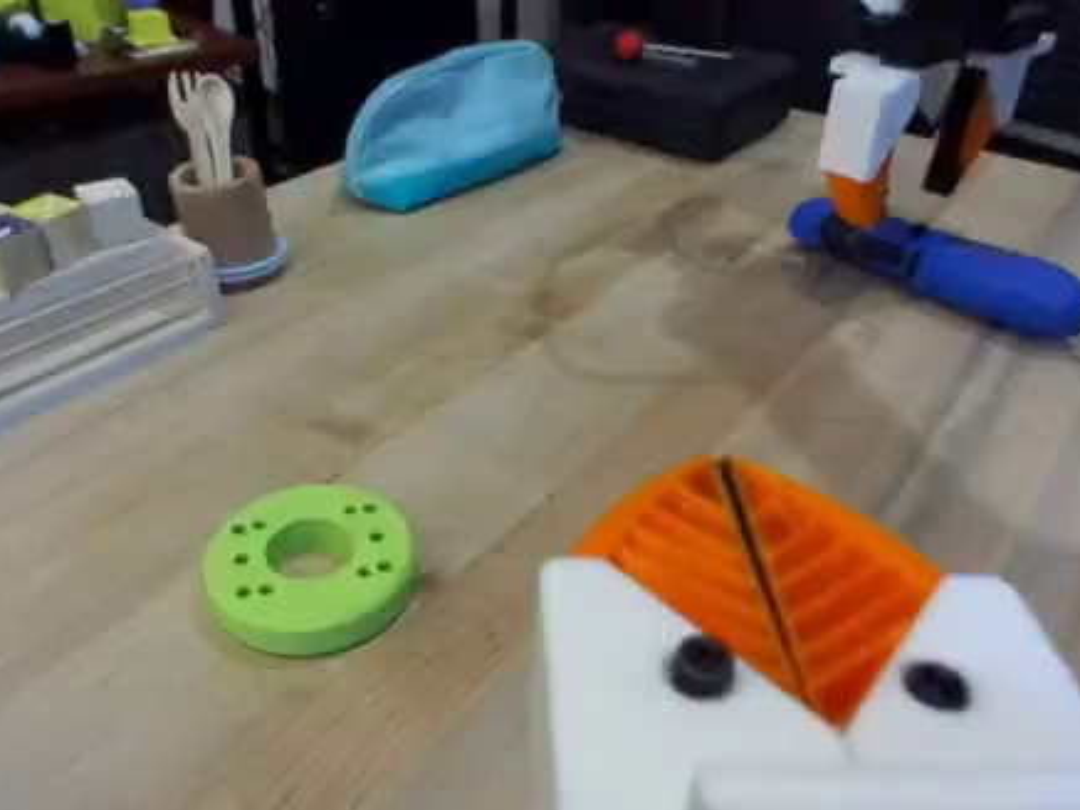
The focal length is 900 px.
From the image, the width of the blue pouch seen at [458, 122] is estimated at 9.8 cm.
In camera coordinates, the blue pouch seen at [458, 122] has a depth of 72.4 cm.
